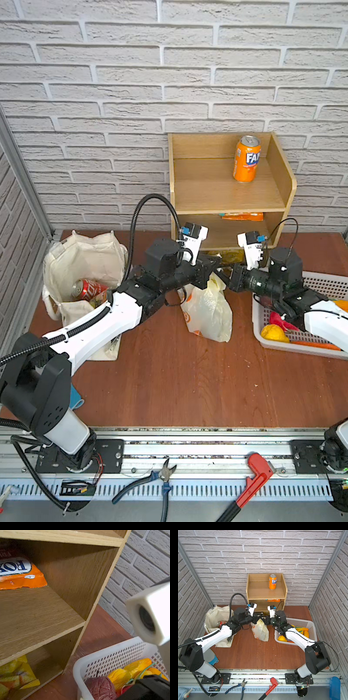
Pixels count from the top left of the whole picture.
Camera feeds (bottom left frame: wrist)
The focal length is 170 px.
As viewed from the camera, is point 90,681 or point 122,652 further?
point 122,652

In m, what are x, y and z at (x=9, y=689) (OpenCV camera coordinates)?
(-0.138, 0.130, 0.322)

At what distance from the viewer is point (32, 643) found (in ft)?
0.834

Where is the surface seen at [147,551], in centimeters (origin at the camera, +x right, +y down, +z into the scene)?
(22.9, -21.2, 62.8)

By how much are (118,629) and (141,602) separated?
1.918ft

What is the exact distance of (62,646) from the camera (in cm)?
40.4

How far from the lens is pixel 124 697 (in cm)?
12.9

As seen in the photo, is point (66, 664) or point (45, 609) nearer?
point (45, 609)

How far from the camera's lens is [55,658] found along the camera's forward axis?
0.428 meters

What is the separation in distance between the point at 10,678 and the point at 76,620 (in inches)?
6.34

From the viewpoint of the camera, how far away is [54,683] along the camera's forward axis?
40.7 cm

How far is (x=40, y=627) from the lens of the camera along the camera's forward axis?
282mm

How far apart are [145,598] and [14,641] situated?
0.203 m

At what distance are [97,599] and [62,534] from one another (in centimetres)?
15.9

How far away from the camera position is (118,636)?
0.639m

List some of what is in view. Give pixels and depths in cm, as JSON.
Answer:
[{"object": "white perforated basket", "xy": [109, 654], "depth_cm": 40.4}]

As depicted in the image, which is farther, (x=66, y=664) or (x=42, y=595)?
(x=66, y=664)

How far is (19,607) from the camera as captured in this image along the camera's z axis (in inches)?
11.81
